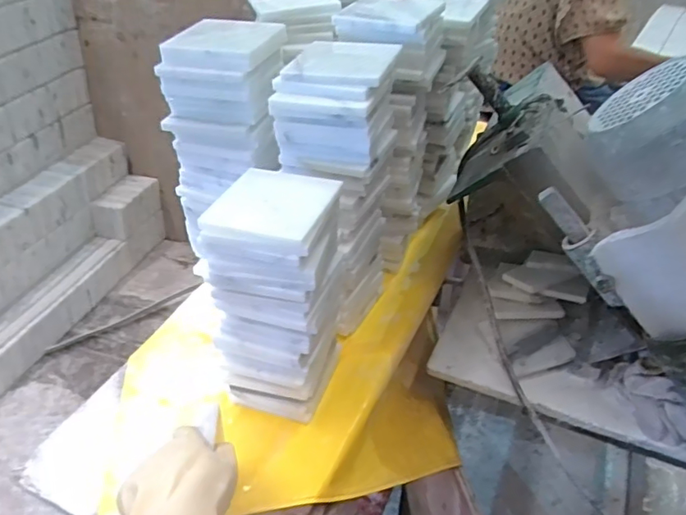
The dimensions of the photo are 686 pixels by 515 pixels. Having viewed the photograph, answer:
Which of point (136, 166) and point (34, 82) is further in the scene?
point (136, 166)

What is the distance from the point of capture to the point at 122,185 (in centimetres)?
169.5

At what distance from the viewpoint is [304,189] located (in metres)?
0.507

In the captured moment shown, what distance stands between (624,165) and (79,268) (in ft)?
4.645

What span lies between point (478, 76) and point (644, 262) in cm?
26.5

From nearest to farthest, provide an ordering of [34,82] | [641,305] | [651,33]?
[641,305] < [34,82] < [651,33]

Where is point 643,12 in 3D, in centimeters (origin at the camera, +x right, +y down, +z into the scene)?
(124.1, -101.1, 228.9)

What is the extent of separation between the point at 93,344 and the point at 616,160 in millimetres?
1341

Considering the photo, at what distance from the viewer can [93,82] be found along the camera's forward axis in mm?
1635

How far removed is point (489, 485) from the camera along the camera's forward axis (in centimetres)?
137.6

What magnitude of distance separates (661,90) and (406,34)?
257mm

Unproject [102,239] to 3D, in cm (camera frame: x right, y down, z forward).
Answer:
(-71.3, -5.5, 164.3)

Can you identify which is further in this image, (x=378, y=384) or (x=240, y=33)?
(x=378, y=384)

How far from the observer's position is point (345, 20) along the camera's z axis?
60.6 centimetres

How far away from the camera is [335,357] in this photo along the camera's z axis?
676 mm

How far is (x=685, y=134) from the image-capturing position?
20.27 inches

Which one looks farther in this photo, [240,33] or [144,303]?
[144,303]

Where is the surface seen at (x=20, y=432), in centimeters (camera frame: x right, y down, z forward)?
(-72.9, 39.6, 125.3)

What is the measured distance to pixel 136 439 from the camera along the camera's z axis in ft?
2.080

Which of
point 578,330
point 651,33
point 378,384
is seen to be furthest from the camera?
point 651,33

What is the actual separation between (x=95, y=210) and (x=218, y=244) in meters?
1.286

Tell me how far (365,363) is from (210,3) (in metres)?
1.193

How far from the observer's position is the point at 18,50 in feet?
4.652
